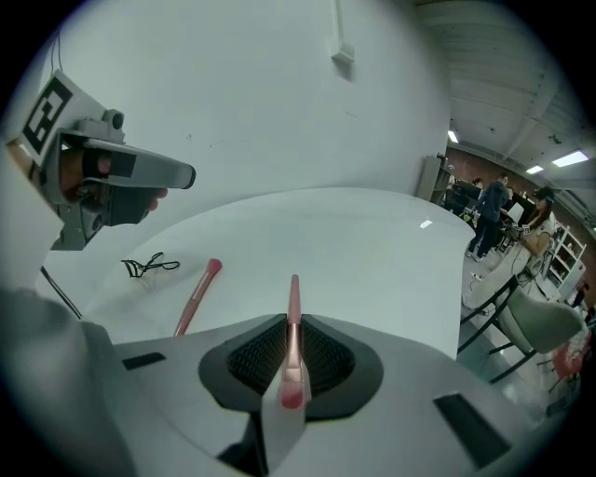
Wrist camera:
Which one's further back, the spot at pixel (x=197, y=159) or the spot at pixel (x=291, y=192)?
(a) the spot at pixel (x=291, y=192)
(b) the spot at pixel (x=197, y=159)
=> a
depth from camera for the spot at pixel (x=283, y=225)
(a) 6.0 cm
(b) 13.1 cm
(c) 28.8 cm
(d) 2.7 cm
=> c
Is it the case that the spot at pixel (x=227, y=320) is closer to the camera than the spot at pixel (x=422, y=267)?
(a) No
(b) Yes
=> b
